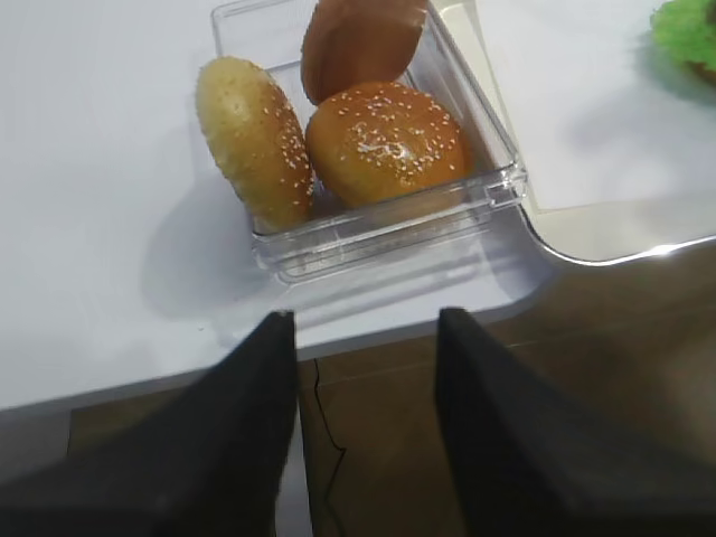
How far into the scene is the spot at [424, 422], counting from the camera? [inches] -> 41.4 inches
How much more remote from the camera is the spot at [426, 486] than the spot at [476, 59]? [inches] -> 23.6 inches
Estimate how far from the lens the spot at [624, 236] is. [inches] -> 11.4 inches
Work out whether the spot at [425, 213] or the spot at [540, 115] is the more distant one. -> The spot at [540, 115]
If I'm looking through this camera, how far away is the spot at [660, 196]? [inches] -> 12.0 inches
